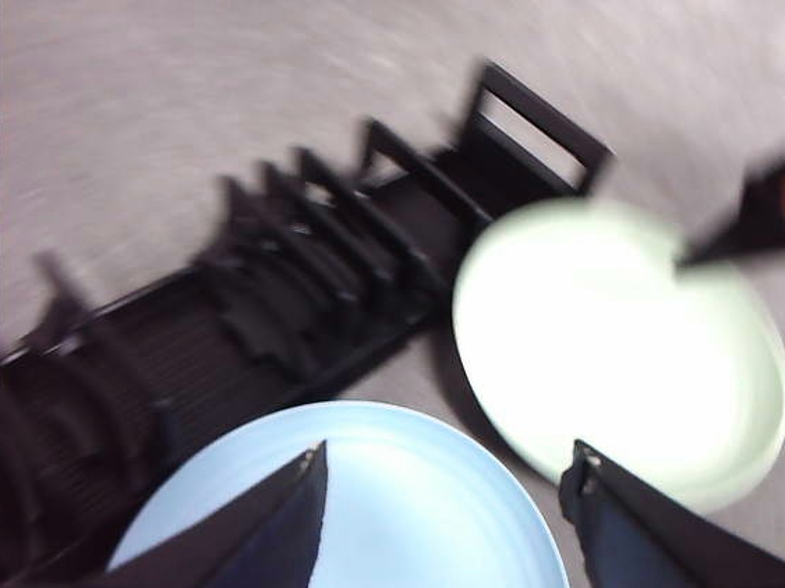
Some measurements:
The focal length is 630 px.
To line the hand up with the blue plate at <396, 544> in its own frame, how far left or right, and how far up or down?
Left: 28 mm, down: 140 mm

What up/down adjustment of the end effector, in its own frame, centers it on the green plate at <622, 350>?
Down: 80 mm

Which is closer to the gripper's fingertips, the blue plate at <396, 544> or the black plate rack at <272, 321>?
The blue plate

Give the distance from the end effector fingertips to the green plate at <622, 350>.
304 mm

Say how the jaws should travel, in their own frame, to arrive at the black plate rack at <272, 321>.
Left: 102 mm, down: 48 mm, forward: 236 mm

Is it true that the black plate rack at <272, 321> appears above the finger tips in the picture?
Yes

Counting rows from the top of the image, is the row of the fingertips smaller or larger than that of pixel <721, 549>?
Smaller

